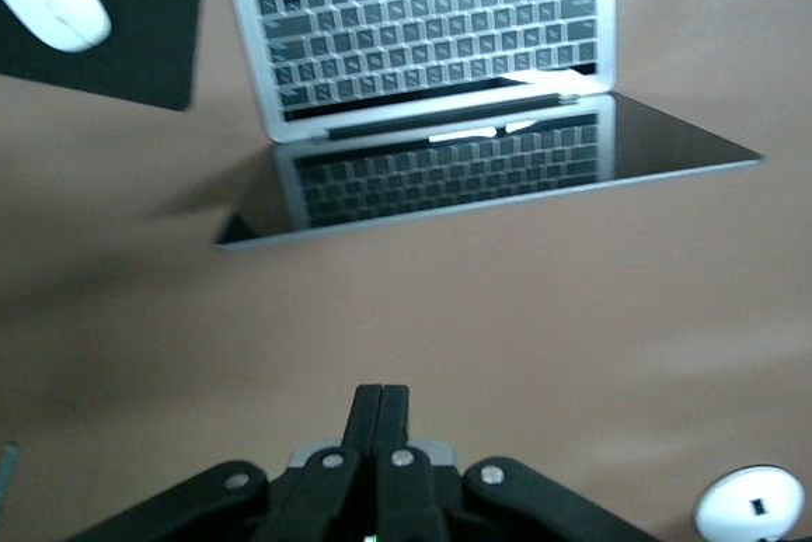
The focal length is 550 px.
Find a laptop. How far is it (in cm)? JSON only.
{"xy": [420, 4], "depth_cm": 43.2}
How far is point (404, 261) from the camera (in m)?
0.53
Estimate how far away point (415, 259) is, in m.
0.52
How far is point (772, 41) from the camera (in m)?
0.48
